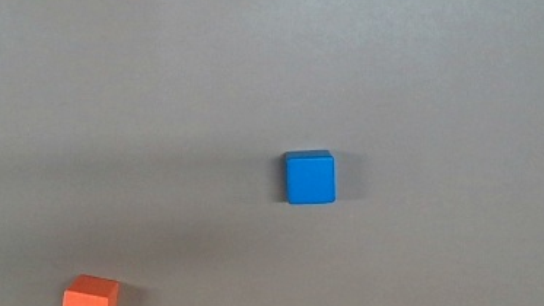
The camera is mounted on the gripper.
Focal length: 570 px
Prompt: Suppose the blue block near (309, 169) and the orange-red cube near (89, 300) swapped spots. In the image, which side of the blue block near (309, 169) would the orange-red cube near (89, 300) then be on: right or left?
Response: right

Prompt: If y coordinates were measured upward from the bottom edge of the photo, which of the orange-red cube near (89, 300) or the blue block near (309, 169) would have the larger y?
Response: the blue block

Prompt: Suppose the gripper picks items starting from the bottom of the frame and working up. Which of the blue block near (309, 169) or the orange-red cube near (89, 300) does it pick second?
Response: the blue block

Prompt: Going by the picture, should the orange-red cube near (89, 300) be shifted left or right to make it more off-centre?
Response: left

